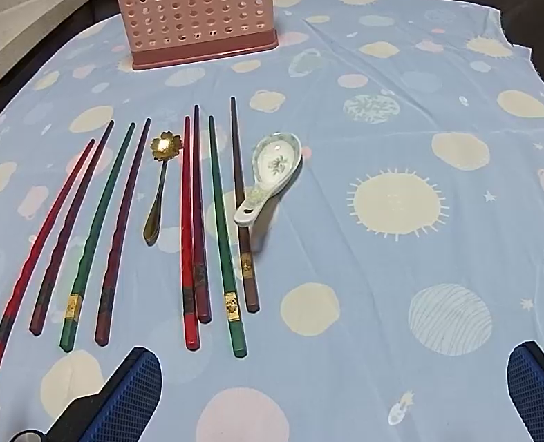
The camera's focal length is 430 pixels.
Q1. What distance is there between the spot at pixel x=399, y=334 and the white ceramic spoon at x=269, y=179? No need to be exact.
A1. approx. 15 centimetres

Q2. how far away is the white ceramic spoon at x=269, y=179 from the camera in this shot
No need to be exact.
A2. approx. 32 centimetres

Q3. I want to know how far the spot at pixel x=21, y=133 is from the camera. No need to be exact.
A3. approx. 44 centimetres

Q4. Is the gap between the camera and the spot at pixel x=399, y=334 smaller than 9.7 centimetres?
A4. no

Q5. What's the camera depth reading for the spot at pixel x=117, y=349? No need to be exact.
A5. approx. 24 centimetres

